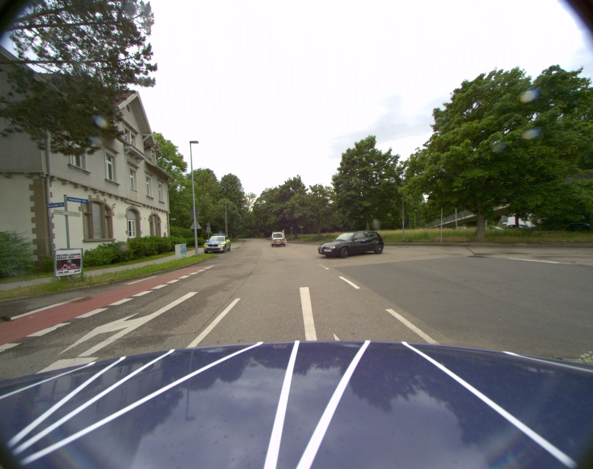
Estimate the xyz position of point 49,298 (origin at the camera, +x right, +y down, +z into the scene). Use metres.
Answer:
(-7.38, 1.84, 6.20)

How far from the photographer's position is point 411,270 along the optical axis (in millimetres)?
7847

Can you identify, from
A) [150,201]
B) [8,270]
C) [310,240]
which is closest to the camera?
[8,270]

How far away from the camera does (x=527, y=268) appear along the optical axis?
24.2 ft

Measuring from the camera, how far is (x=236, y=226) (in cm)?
5418

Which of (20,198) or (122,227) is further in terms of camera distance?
(122,227)

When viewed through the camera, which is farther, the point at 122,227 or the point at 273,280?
the point at 122,227

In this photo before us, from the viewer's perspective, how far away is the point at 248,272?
357 inches

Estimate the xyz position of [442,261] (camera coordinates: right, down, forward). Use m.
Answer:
(6.62, 1.13, 9.51)

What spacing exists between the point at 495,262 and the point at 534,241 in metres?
12.6

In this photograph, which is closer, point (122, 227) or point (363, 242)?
point (363, 242)

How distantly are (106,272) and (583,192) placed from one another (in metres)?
30.6

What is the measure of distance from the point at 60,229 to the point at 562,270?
2161 cm

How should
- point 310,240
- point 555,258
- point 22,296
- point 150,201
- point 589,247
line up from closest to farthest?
point 22,296 < point 555,258 < point 589,247 < point 150,201 < point 310,240

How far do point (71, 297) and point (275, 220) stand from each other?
3841cm

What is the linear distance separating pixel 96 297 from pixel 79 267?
2.05 meters

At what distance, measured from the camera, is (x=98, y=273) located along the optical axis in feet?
32.6

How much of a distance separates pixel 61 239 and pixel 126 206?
268 inches

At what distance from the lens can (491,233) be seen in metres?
21.7

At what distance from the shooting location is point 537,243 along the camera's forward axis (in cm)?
1589

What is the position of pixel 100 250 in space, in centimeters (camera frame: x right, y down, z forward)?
(-1195, 81, 1263)

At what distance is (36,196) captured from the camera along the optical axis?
997 centimetres

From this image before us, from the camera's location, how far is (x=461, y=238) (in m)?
20.2
